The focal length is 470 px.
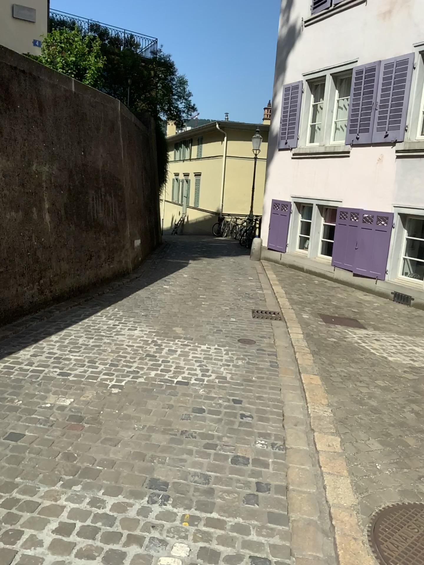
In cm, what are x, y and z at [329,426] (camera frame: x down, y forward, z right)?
(91, 294, 72)

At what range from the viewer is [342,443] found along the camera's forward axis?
2.79 m

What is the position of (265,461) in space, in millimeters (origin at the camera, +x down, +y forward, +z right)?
(974, 2543, 281)

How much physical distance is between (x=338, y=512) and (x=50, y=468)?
1.37 metres

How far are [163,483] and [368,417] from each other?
1.58m

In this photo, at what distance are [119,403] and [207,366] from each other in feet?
3.36

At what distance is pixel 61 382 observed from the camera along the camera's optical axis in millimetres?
3326

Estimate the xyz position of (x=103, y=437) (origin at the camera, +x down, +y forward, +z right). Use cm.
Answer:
(87, 263, -61)

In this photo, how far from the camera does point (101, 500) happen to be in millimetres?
2096

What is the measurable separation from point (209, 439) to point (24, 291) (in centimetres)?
287

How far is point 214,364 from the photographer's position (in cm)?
398

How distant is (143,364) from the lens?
3828 millimetres

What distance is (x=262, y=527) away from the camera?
2.04m

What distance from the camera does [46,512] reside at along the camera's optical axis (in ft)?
6.54

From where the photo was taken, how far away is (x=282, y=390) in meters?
3.51

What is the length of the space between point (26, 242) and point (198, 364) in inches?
88.8

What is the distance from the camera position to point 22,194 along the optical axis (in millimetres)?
4773

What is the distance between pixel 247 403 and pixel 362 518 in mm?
1225
